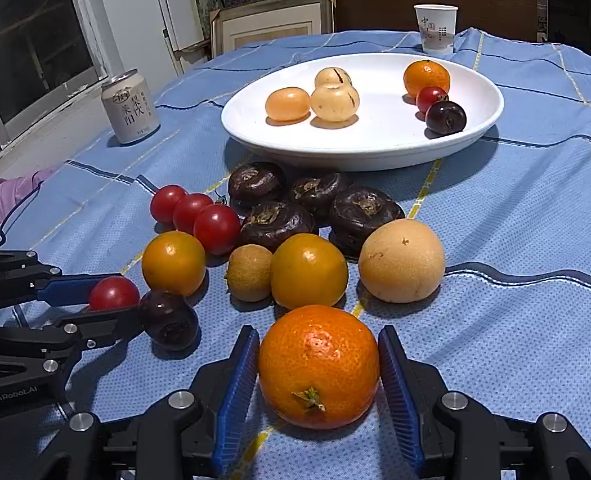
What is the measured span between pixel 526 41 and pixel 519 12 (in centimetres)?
12.1

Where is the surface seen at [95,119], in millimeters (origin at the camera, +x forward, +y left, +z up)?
(1224, 849, 509)

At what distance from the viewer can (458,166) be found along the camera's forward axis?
0.776ft

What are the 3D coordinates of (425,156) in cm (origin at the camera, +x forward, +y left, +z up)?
(21.0, -8.3, 5.5)

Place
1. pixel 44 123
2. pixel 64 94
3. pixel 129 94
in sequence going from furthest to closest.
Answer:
pixel 64 94, pixel 44 123, pixel 129 94

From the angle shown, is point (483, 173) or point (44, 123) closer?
point (483, 173)

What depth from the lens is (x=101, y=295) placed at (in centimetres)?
17.1

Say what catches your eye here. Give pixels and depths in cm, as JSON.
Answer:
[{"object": "orange", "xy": [319, 365], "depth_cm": 10.6}]

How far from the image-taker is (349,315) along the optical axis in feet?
0.399

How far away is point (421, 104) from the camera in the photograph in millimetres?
274

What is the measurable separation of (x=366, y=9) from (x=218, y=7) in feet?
2.732

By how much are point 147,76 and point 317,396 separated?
1.645 meters

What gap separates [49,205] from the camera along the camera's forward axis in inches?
13.52

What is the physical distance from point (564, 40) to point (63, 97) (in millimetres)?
1938

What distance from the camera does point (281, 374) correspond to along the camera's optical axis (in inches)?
4.25

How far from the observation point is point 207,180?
29.0 cm

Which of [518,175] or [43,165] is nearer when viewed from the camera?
[518,175]

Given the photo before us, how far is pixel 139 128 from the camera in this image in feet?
1.330
